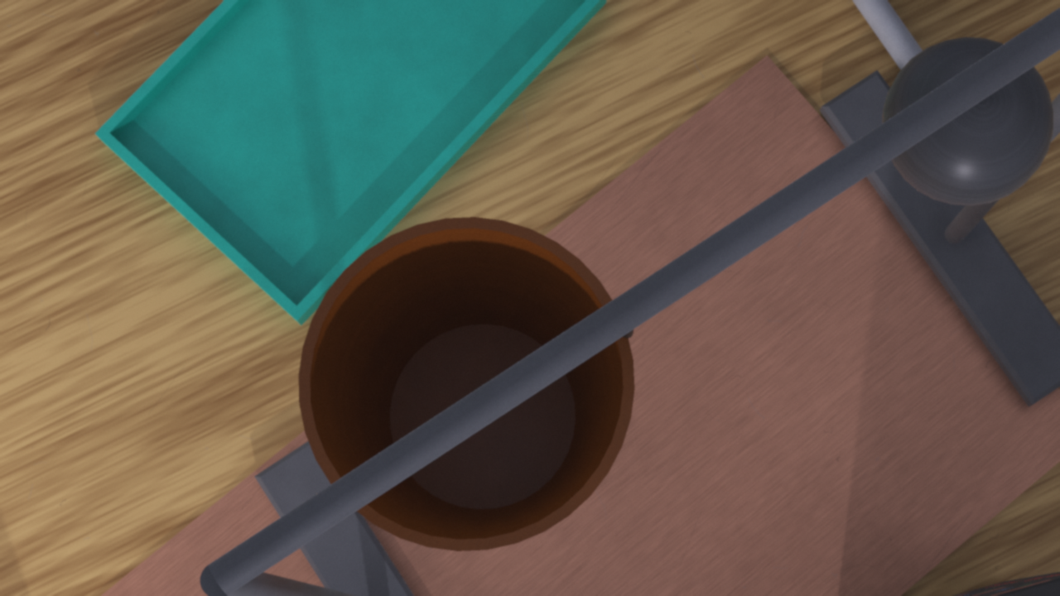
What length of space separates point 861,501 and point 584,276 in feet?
1.325

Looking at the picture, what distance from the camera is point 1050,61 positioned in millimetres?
956

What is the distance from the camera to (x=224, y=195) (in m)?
0.953

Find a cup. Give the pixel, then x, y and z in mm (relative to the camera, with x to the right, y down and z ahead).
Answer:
[442,348], at (-26, 15, 632)

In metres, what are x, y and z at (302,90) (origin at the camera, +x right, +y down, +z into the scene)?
(-0.103, -0.094, 0.960)

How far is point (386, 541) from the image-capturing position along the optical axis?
92.6 cm

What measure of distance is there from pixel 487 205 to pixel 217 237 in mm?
121

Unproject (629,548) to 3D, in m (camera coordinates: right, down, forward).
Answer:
(0.043, 0.109, 0.922)

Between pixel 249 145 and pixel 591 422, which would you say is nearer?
pixel 591 422

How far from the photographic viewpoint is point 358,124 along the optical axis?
37.66 inches

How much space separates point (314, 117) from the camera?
3.142ft

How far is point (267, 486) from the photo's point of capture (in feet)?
3.016

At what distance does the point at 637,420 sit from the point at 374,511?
1.303 feet

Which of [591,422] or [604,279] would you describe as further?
[604,279]

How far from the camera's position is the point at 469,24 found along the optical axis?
0.963m

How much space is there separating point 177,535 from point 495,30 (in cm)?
26.7

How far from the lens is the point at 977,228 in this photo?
929 millimetres
